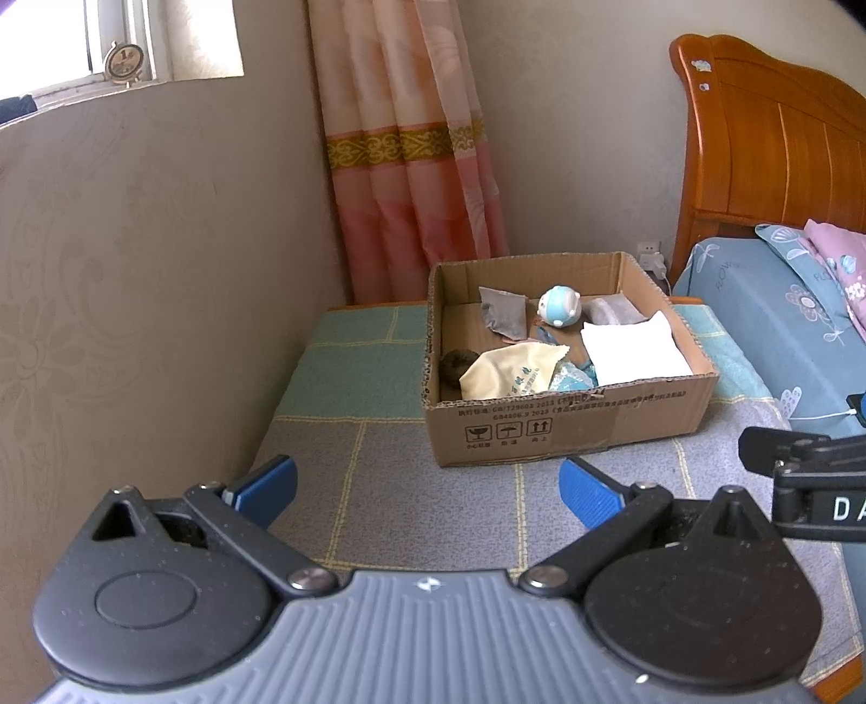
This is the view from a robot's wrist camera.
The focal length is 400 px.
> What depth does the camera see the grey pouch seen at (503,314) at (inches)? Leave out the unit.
17.9
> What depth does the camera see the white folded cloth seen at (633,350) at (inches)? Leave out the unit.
15.1
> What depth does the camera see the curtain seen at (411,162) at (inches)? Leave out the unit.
26.6
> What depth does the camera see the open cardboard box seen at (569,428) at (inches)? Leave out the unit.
12.3
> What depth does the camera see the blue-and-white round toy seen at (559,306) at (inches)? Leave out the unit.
16.8
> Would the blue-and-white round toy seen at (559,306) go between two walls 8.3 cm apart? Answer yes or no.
yes
